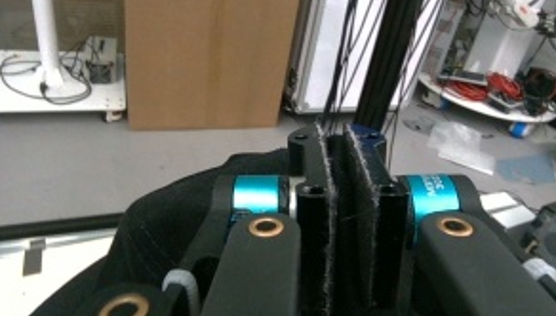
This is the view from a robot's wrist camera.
Range to pixel <526, 94>, in m? Answer: 2.69 metres
Range to pixel <469, 115>, in m? Answer: 2.76 metres
Range to pixel <343, 48>, in m? Answer: 1.19 metres
Range to pixel <141, 35>, in m? Answer: 1.73 metres
Range to pixel <158, 115>, in m? Answer: 1.97 metres
Range to pixel <29, 63>, in m? Answer: 2.18 metres
1 metre: is pixel <246, 8> farther than that from the camera? Answer: yep
I want to know how far pixel <141, 35> is from pixel <343, 48>. Measure in m. Answer: 0.96 metres
